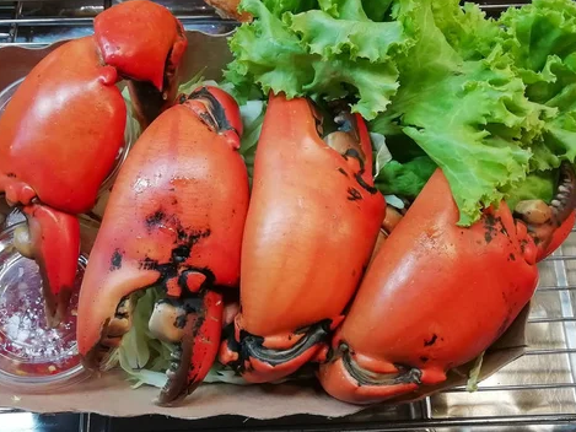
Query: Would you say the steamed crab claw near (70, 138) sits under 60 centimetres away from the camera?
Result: yep
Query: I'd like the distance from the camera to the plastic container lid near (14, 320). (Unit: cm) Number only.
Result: 44.2
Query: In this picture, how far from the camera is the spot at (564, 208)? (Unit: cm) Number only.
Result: 40.8
